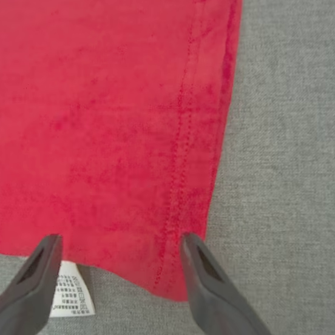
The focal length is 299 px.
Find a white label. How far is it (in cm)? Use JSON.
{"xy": [72, 291], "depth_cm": 13.1}
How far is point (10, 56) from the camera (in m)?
0.155
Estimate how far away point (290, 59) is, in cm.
13.0
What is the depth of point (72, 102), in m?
0.144
